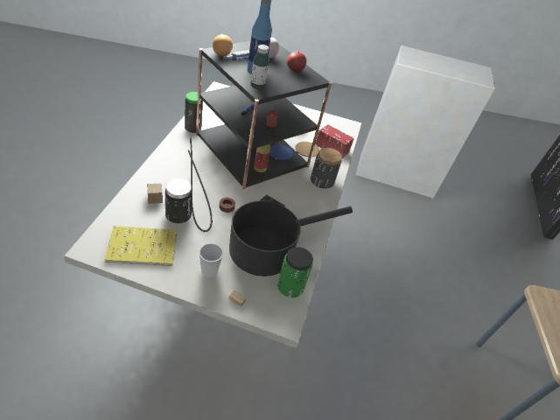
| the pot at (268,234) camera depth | 1.4 meters |
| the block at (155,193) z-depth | 1.4 meters |
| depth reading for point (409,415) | 1.9 meters |
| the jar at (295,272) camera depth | 1.2 meters |
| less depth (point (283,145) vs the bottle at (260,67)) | The bottle at (260,67) |
